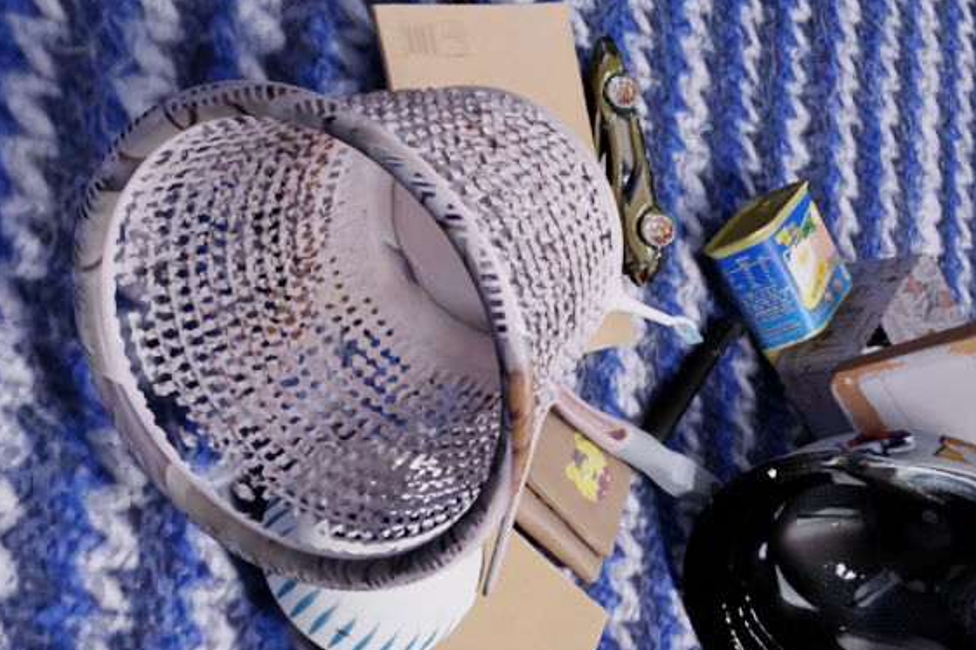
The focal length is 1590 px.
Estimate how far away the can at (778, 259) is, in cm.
110.2
